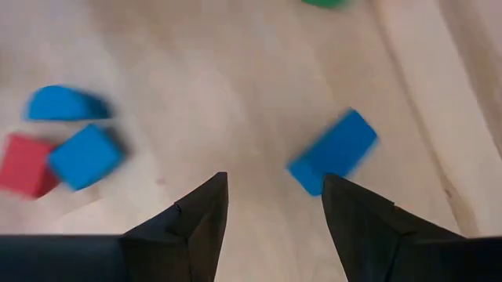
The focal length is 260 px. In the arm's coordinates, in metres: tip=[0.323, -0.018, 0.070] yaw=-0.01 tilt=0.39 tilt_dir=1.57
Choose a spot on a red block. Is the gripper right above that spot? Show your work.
Red block: pixel (28, 178)
Going straight down, the gripper lands at: (267, 174)
Offset right in the picture ≈ -0.157 m
Offset up in the picture ≈ -0.002 m
Picture right, in the arm's axes = (cos(yaw), sin(yaw)) = (cos(-0.01), sin(-0.01)) = (1.000, -0.010)
Picture up, in the arm's axes = (-sin(yaw), cos(yaw)) = (0.010, 1.000)
Move = offset right × picture right + offset up × picture up = -0.157 × (1.000, -0.010) + (-0.002) × (0.010, 1.000) = (-0.157, 0.000) m
New position = tip + move = (0.323, -0.018) + (-0.157, 0.000) = (0.166, -0.018) m
Distance to move = √((-0.157)² + 0.000²) = 0.157 m
Lined up (within 0.02 m)? 0.157 ≥ 0.02, so no
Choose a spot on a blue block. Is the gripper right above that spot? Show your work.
Blue block: pixel (333, 156)
Going straight down, the gripper lands at: (267, 174)
Offset right in the picture ≈ 0.042 m
Offset up in the picture ≈ 0.012 m
Picture right, in the arm's axes = (cos(yaw), sin(yaw)) = (cos(-0.01), sin(-0.01)) = (1.000, -0.010)
Picture up, in the arm's axes = (-sin(yaw), cos(yaw)) = (0.010, 1.000)
Move = offset right × picture right + offset up × picture up = 0.042 × (1.000, -0.010) + 0.012 × (0.010, 1.000) = (0.042, 0.012) m
New position = tip + move = (0.323, -0.018) + (0.042, 0.012) = (0.365, -0.006) m
Distance to move = √(0.042² + 0.012²) = 0.044 m
Lined up (within 0.02 m)? 0.044 ≥ 0.02, so no
